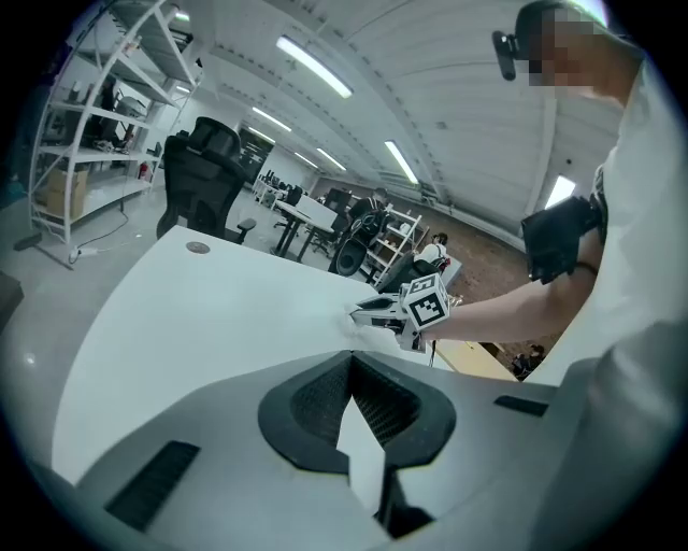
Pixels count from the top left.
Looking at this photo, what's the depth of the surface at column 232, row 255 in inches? 14.3 inches
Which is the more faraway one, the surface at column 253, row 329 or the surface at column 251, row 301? The surface at column 251, row 301
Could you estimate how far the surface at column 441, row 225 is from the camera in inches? 148.2 inches
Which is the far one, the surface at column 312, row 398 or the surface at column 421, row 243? The surface at column 421, row 243
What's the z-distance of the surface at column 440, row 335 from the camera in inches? 11.3 inches
